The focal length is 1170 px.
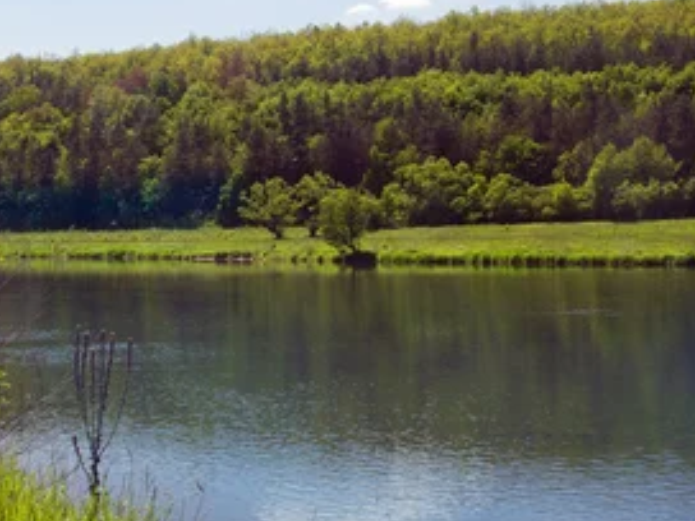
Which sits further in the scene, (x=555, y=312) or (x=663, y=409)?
(x=555, y=312)

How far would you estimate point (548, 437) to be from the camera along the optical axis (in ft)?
91.6

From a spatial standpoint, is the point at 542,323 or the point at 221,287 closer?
the point at 542,323

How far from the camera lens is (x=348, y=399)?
32.2m

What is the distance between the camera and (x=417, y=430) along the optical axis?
2843 cm

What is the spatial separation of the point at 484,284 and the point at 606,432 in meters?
42.4

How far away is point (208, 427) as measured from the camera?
90.6 ft

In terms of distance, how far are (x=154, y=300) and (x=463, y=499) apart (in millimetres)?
41870

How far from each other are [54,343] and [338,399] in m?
13.9

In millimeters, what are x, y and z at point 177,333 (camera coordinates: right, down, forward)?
(-6821, 2924, 46823)

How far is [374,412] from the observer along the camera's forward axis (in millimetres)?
30410

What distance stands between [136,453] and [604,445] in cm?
1053

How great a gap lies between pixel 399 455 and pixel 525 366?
13.5 meters

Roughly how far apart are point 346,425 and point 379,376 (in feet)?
25.1

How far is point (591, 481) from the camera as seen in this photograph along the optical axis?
79.1ft

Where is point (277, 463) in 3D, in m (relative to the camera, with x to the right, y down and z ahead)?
(-1.47, 4.16, 24.44)

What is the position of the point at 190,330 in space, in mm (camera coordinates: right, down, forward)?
(-6454, 2884, 47930)

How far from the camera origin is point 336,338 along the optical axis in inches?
1809

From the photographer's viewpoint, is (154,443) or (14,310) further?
(14,310)

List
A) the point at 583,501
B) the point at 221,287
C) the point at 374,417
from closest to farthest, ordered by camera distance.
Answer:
the point at 583,501
the point at 374,417
the point at 221,287

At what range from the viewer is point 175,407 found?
30.3 metres

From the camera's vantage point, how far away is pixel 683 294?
61479 mm

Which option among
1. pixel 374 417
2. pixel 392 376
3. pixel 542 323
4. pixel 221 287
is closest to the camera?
pixel 374 417
